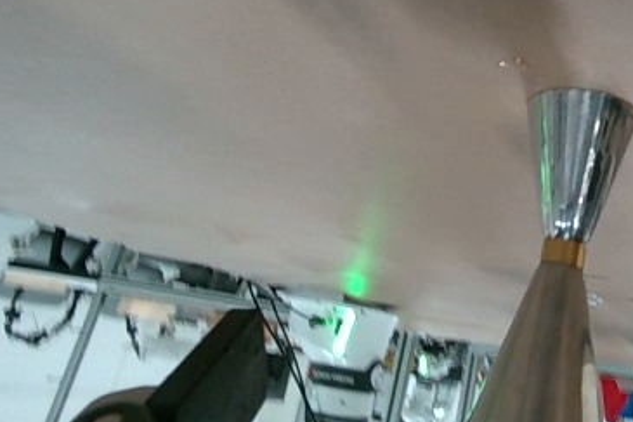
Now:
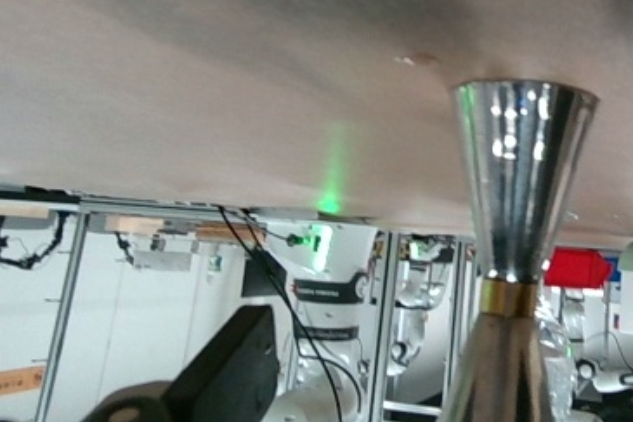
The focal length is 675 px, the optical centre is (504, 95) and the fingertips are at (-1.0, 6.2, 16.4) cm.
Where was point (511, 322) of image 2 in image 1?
[567, 270]
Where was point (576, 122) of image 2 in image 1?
[623, 127]
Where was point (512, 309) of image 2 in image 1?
[568, 260]
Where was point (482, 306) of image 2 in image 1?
[544, 256]
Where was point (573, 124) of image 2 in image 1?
[621, 128]
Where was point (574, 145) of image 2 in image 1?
[621, 147]
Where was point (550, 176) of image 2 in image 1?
[600, 167]
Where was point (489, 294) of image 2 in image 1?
[549, 247]
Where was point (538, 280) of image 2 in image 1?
[587, 242]
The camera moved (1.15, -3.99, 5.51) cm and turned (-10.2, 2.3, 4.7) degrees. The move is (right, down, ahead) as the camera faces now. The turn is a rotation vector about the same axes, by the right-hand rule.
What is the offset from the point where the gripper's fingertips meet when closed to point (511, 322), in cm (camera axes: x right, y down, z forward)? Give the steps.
Match in image 1: (567, 270)
Lens distortion: small
Without the rotation = (567, 270) rotated by (10.2, -2.3, -4.7) degrees = (547, 142)
Parallax in y = 142 − 322 = -180 px
Pixels from centre = 142 − 95 = 47 px
Depth = (focal length × move down − pixels from centre × move ahead) ÷ parallax = (675 × (-3.99) − 47 × 5.51) ÷ (-180) = (-2693.25 − 258.97) ÷ (-180) = -2952.22 ÷ (-180) = 16.4 cm
Right of the camera = (x − centre x) × depth ÷ focal length = (511 − 504) × 16.4 ÷ 675 = 0.2 cm
Down from the camera = (y − centre y) × depth ÷ focal length = (322 − 95) × 16.4 ÷ 675 = 5.5 cm
From the fingertips = (right, down, depth) − fingertips = (0.2, 5.5, 16.4) − (-1.0, 6.2, 16.4) = (1.2, -0.7, 0.0) cm
Between the fingers? yes
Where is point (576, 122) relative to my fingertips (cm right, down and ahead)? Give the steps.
Match in image 1: (623, 127)
Lens distortion: small
Without the rotation = (623, 127) rotated by (10.2, -2.3, -4.7) degrees = (593, -2)
Parallax in y = -2 − 122 = -124 px
Pixels from centre = -2 − 95 = -97 px
Depth = (focal length × move down − pixels from centre × move ahead) ÷ parallax = (675 × (-3.99) − (-97) × 5.51) ÷ (-124) = (-2693.25 − (-534.47)) ÷ (-124) = -2158.78 ÷ (-124) = 17.4 cm
Right of the camera = (x − centre x) × depth ÷ focal length = (576 − 504) × 17.4 ÷ 675 = 1.9 cm
Down from the camera = (y − centre y) × depth ÷ focal length = (122 − 95) × 17.4 ÷ 675 = 0.7 cm
From the fingertips = (right, down, depth) − fingertips = (1.9, 0.7, 17.4) − (-1.0, 6.2, 16.4) = (2.9, -5.5, 1.0) cm
Between the fingers? no
